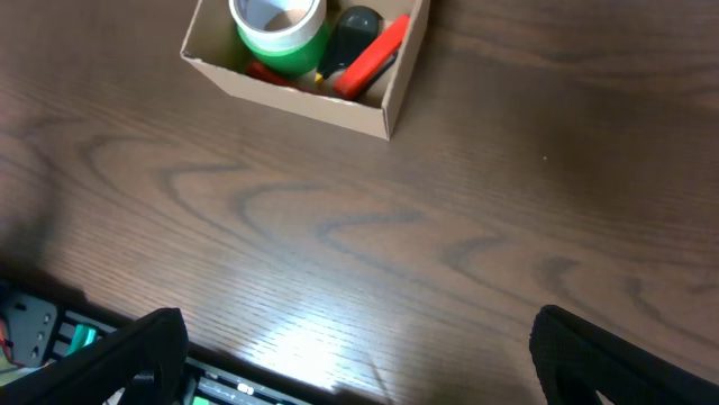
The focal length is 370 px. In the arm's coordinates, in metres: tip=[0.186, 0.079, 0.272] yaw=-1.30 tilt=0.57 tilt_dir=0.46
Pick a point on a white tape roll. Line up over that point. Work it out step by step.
White tape roll: pixel (267, 38)
Spot straight below the gripper: (390, 270)
Error right in the picture ≈ -0.099 m
Error up in the picture ≈ 0.198 m
Picture right, in the arm's axes = (cos(yaw), sin(yaw)) = (cos(-1.30), sin(-1.30)) = (0.267, -0.964)
Picture up, in the arm's axes = (-sin(yaw), cos(yaw)) = (0.964, 0.267)
Move = error right × picture right + error up × picture up = -0.099 × (0.267, -0.964) + 0.198 × (0.964, 0.267) = (0.164, 0.148) m
Goal = tip + move = (0.186, 0.079) + (0.164, 0.148) = (0.350, 0.227) m
Distance to move = √(0.164² + 0.148²) = 0.221 m
Lined up before the move (within 0.02 m)? 0.221 ≥ 0.02, so no
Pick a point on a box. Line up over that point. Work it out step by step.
Box: pixel (216, 52)
Spot straight below the gripper: (390, 270)
Error right in the picture ≈ -0.169 m
Error up in the picture ≈ 0.214 m
Picture right, in the arm's axes = (cos(yaw), sin(yaw)) = (cos(-1.30), sin(-1.30)) = (0.267, -0.964)
Picture up, in the arm's axes = (-sin(yaw), cos(yaw)) = (0.964, 0.267)
Move = error right × picture right + error up × picture up = -0.169 × (0.267, -0.964) + 0.214 × (0.964, 0.267) = (0.161, 0.220) m
Goal = tip + move = (0.186, 0.079) + (0.161, 0.220) = (0.347, 0.299) m
Distance to move = √(0.161² + 0.220²) = 0.273 m
Lined up before the move (within 0.02 m)? 0.273 ≥ 0.02, so no
